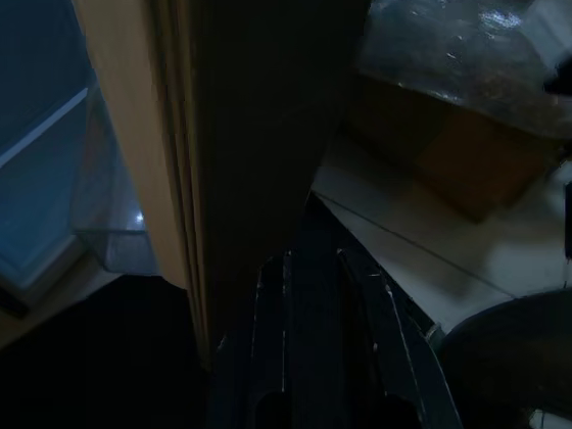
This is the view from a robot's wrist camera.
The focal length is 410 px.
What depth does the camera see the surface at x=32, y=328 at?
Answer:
About 61.9 centimetres
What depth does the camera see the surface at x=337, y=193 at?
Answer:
About 84.1 centimetres
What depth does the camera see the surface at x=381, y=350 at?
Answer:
About 6.5 centimetres
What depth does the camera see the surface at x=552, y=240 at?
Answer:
About 87.2 centimetres
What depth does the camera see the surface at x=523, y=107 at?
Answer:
About 58.5 centimetres
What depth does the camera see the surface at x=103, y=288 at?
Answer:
About 66.6 centimetres
